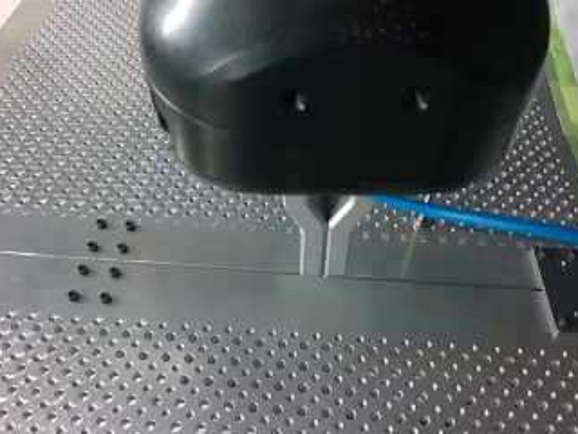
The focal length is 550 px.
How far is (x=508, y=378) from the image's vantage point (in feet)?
1.545

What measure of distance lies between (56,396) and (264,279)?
0.207 m

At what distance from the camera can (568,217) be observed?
60.0 centimetres

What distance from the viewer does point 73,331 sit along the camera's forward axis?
1.600ft

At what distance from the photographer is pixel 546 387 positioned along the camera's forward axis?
467 mm

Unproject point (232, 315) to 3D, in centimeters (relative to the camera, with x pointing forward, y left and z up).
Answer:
(50.5, 5.3, -9.1)

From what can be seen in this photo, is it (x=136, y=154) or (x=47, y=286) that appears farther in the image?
(x=136, y=154)

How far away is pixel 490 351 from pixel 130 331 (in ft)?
1.056

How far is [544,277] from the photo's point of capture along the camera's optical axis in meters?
0.540

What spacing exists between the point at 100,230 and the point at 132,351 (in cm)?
15.0

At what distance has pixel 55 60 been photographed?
76.9 cm

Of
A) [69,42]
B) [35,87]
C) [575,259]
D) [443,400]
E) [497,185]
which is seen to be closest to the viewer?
[443,400]

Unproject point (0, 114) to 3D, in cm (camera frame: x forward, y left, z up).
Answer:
(68.8, 35.9, 12.7)

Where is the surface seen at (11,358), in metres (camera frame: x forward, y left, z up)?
(0.472, 0.240, -0.123)

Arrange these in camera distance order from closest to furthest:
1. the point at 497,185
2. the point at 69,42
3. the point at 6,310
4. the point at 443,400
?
1. the point at 443,400
2. the point at 6,310
3. the point at 497,185
4. the point at 69,42

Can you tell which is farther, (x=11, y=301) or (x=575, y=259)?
(x=575, y=259)

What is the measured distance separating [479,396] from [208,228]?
30.4 cm

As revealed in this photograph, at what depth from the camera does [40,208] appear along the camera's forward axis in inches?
23.08

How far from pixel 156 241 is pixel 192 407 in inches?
7.25

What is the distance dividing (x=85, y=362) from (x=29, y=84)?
1.415 ft

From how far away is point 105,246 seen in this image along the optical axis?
0.553m

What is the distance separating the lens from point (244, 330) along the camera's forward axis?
494 millimetres

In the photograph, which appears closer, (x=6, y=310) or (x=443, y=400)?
(x=443, y=400)
